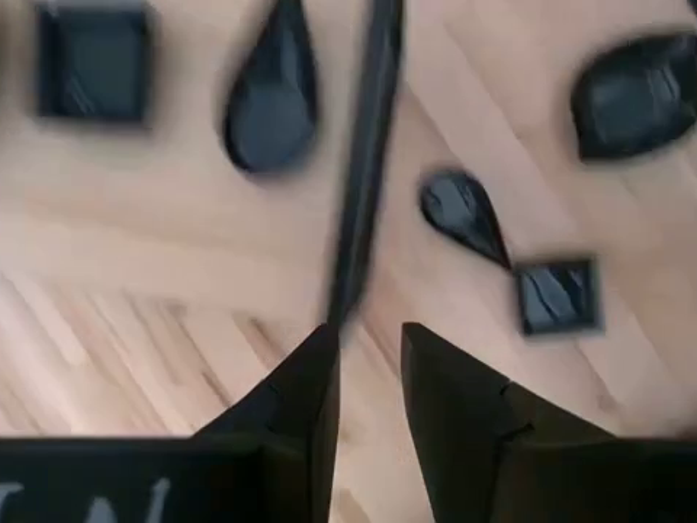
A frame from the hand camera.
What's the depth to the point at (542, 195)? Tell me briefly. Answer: The point at (542, 195) lies at roughly 37.5 cm from the camera.
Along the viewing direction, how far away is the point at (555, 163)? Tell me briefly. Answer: The point at (555, 163) is at a depth of 37.3 cm.
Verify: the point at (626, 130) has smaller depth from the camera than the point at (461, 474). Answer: no
